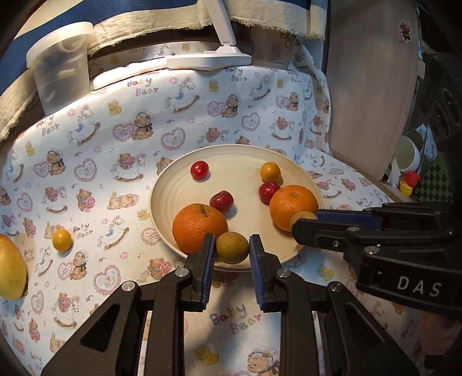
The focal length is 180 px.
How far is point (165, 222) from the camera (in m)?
0.17
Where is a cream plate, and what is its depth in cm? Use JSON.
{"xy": [173, 185], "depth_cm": 21.6}
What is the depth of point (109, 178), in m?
0.20
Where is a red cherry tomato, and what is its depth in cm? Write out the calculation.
Location: (199, 169)
Edges: (199, 160), (199, 180)
Size in the image = 180 - 160 = 20 px
Real size ≈ 2.6 cm
Distance = focal length * real size / size in the image = 180 * 2.6 / 20 = 23.4 cm
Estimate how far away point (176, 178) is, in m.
0.22
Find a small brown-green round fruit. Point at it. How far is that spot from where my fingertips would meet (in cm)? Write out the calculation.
Where the fingertips would meet: pixel (229, 239), depth ≈ 13.1 cm
Small brown-green round fruit: pixel (232, 253), depth ≈ 11.0 cm
Ahead = object depth - fingertip depth = 11.0 - 13.1 = -2.1 cm
Right of the fingertips ≈ 0.2 cm
Down from the fingertips ≈ 0.4 cm
Distance = sqrt(ahead^2 + right^2 + down^2) = sqrt((-2.1)^2 + 0.2^2 + 0.4^2) = 2.1 cm
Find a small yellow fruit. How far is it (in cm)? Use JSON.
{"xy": [270, 171], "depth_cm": 22.1}
